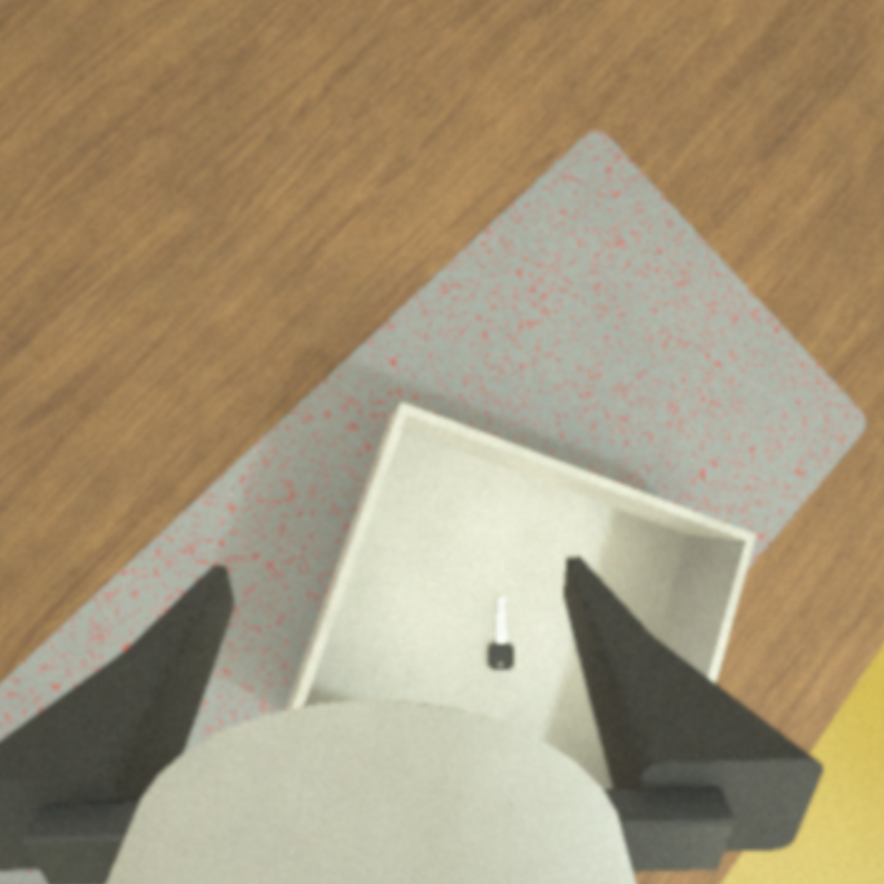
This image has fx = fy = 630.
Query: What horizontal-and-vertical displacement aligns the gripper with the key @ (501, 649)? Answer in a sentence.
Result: I'd say 59 mm to the right and 235 mm down.
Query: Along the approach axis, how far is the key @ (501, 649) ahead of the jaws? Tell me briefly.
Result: 208 mm forward.
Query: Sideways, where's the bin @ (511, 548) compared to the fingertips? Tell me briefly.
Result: Should be 67 mm to the right.
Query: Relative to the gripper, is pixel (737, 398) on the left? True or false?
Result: false
